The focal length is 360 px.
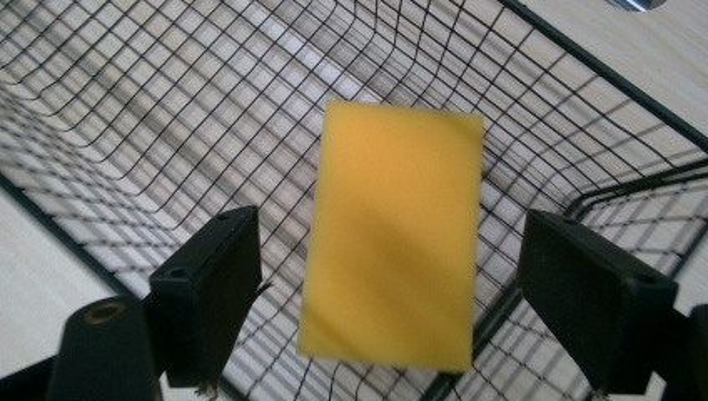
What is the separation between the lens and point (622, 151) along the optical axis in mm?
187

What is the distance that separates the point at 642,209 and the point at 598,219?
2.3 centimetres

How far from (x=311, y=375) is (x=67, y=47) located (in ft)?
0.72

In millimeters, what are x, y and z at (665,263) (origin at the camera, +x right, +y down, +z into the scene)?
(155, 31, 179)

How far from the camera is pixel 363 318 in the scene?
0.474 ft

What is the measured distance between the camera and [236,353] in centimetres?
17.6

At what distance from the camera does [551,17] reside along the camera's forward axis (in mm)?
199

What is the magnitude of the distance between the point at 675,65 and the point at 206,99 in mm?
253

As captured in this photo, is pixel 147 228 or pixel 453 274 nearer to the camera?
pixel 453 274

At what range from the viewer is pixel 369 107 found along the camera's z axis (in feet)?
0.52

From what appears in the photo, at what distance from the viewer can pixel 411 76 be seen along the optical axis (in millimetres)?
194

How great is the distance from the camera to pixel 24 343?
0.18 meters

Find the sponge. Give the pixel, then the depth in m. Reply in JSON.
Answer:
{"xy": [393, 243], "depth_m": 0.149}

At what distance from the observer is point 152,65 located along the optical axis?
0.20 meters

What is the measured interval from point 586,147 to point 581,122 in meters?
0.01

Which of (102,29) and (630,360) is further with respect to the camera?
(102,29)

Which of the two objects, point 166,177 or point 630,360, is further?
point 166,177

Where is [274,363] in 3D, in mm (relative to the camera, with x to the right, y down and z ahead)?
(-38, 78, 174)
